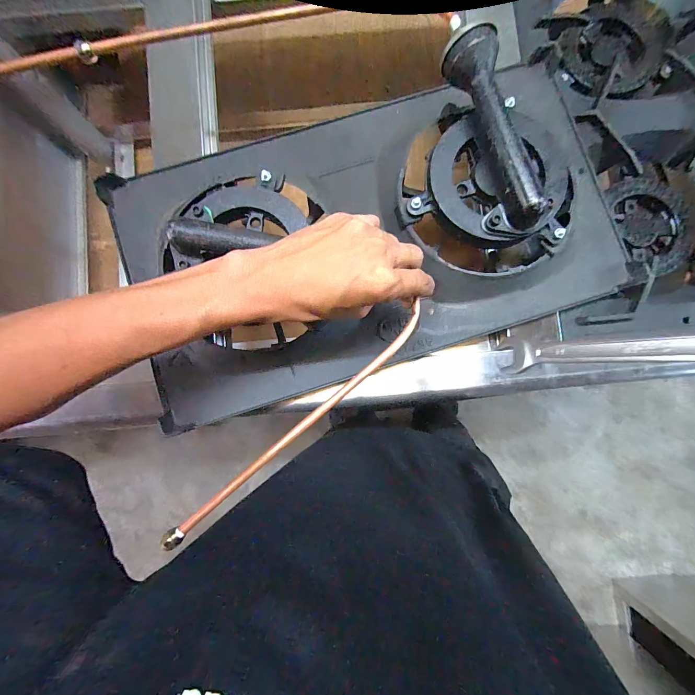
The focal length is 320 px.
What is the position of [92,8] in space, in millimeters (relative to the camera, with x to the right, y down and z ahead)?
(-353, -469, 447)

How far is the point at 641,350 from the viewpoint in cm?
16.3

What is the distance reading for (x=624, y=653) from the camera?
120.6 centimetres

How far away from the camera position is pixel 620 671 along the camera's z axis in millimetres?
1189

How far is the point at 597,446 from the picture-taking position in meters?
1.297

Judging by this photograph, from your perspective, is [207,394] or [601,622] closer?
[207,394]

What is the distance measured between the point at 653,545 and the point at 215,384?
180.2cm

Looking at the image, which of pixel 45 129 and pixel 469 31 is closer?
pixel 469 31

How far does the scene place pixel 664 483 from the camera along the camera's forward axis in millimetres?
1238

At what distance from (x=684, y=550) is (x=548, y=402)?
73.7 centimetres

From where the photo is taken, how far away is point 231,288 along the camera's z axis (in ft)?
0.724

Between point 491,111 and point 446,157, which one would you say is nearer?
point 491,111

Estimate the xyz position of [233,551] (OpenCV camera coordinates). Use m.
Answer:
(-0.087, 0.156, 0.248)

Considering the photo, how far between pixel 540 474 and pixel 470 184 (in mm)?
1390

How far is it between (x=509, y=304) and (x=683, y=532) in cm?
159.8

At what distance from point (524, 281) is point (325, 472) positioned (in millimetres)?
305

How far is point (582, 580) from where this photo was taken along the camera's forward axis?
1.269m

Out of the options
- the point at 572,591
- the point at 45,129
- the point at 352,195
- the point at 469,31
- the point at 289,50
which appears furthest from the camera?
the point at 572,591

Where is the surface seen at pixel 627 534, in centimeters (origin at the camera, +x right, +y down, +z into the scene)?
(111.6, 74.5, 128.7)

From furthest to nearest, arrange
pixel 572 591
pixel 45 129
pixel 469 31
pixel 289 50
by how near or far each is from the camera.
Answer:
pixel 572 591
pixel 45 129
pixel 289 50
pixel 469 31

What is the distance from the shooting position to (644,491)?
1262 millimetres

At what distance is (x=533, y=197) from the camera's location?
281 mm

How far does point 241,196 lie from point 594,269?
0.383 metres
